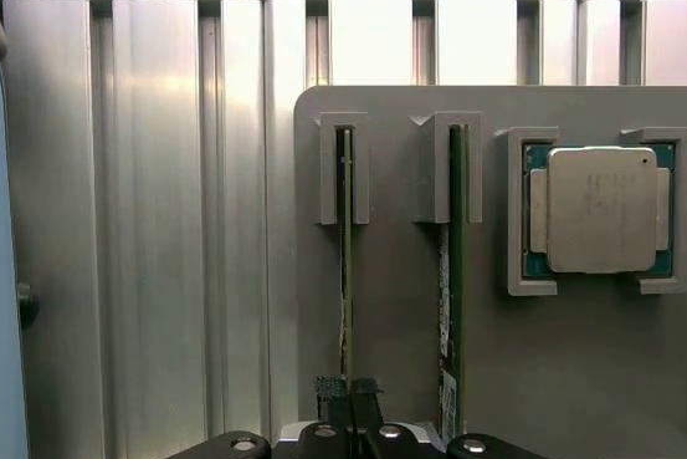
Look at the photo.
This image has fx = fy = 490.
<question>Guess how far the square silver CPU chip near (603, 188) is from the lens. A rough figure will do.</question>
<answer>The square silver CPU chip near (603, 188) sits about 16 cm away.</answer>
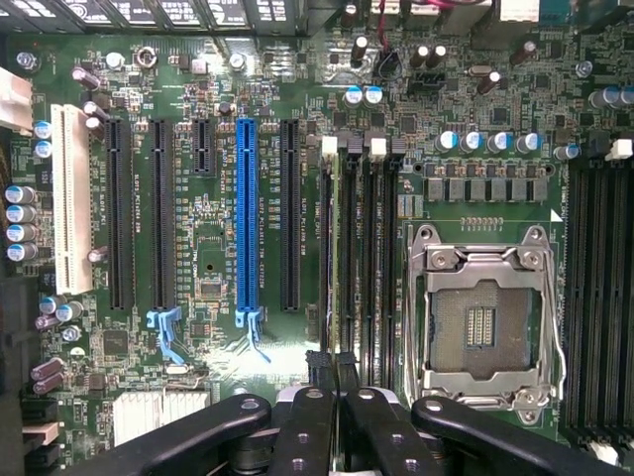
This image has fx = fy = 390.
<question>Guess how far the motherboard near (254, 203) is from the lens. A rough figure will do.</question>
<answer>The motherboard near (254, 203) sits about 19 cm away.</answer>
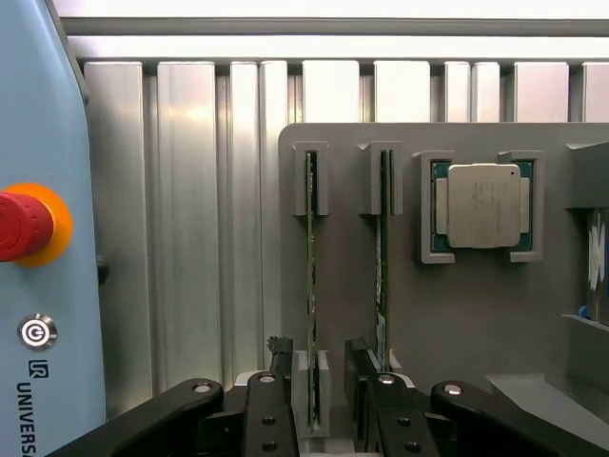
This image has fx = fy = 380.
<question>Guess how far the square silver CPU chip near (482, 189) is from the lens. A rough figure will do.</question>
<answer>The square silver CPU chip near (482, 189) sits about 19 cm away.</answer>
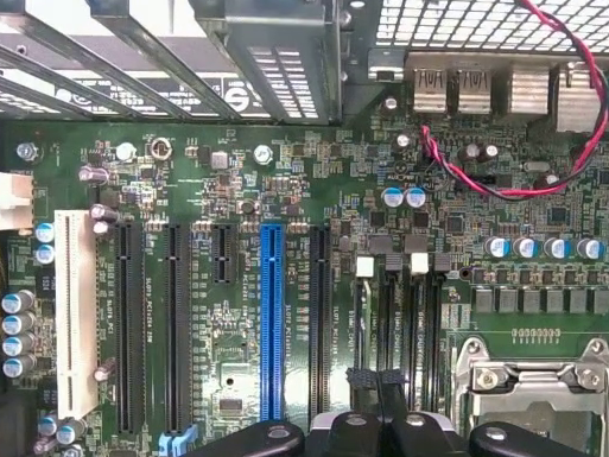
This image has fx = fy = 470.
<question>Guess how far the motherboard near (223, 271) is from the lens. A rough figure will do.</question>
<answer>The motherboard near (223, 271) sits about 19 cm away.</answer>
